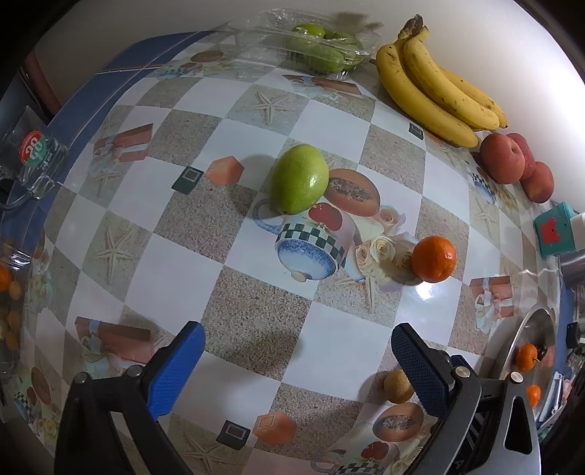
1. left or right: which way does the mandarin go to reach the green fruit at [299, 179]? Format: JSON
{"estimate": "left"}
2. Is the green fruit at [299, 179] narrow enough for the robot's fingers, which open to 1.6 centimetres? Format: JSON
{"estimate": false}
3. Relative to the photo, should the mandarin be pushed down or up so it arrives at the green fruit at [299, 179]? Format: JSON
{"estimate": "up"}
